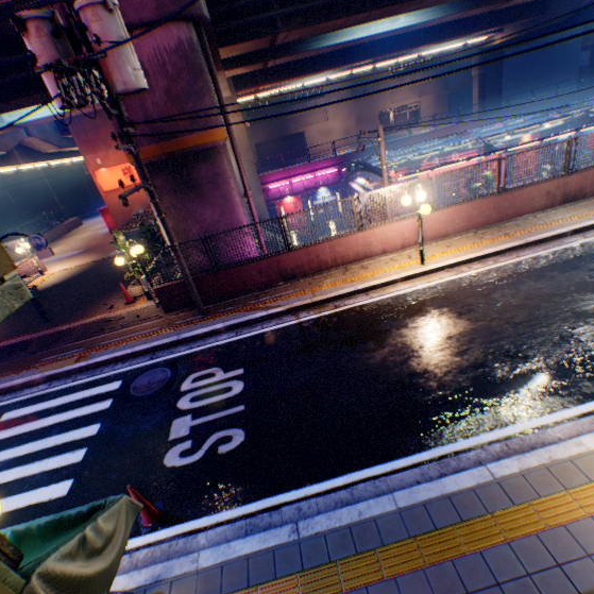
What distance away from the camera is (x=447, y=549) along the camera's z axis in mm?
3900

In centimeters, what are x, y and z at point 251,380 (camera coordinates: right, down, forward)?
(-106, 197, 791)

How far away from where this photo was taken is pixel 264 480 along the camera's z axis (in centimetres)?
552

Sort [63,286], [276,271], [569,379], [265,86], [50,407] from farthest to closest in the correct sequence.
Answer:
[265,86]
[63,286]
[276,271]
[50,407]
[569,379]

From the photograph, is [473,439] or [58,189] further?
[58,189]

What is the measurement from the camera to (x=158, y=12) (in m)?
9.73

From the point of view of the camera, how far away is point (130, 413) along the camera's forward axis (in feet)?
25.9

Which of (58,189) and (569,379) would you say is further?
(58,189)

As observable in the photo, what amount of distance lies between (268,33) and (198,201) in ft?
25.0

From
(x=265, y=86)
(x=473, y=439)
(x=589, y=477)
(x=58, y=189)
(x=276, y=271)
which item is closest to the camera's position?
(x=589, y=477)

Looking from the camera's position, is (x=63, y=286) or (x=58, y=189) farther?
(x=58, y=189)

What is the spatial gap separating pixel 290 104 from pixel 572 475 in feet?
178

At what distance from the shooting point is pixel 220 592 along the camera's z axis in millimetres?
4074

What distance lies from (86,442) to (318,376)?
522cm

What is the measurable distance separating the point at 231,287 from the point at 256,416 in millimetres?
5798

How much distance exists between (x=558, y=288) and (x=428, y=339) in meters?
3.67

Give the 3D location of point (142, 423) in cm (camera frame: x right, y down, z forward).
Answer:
(-340, 280, 748)

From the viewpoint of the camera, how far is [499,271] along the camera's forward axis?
31.7 ft

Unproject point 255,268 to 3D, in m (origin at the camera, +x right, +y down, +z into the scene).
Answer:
(-1.40, -0.95, 11.61)

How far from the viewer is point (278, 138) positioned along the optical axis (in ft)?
170

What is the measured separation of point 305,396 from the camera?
7.02m

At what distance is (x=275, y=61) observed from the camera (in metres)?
19.0

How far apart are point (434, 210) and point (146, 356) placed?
10354 mm
